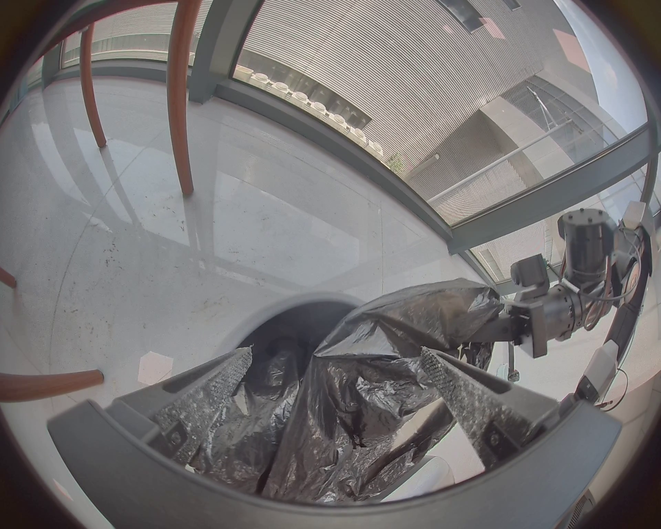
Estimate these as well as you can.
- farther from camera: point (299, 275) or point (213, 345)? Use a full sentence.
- Of point (299, 275) and point (213, 345), the camera is farther from point (299, 275).
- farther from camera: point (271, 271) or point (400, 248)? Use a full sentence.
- Of point (271, 271) and point (400, 248), the camera is farther from point (400, 248).
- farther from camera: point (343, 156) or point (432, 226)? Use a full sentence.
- Of point (343, 156) and point (432, 226), the camera is farther from point (432, 226).
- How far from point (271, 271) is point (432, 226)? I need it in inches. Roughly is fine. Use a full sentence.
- A string stretched from point (432, 226) to point (271, 271) would measure 33 inches.
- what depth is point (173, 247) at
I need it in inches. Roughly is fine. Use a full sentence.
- Along the camera's viewing axis, point (173, 247) is 10 inches out.
